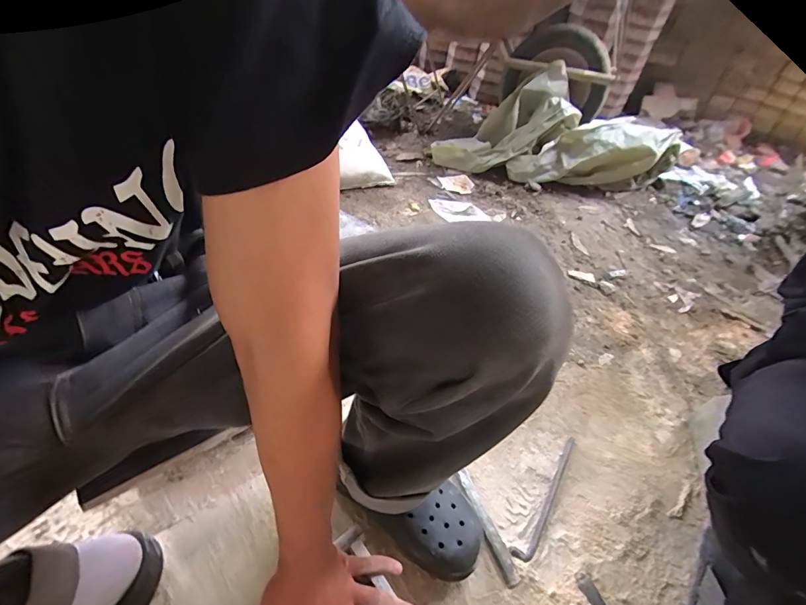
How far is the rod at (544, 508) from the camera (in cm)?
64.0
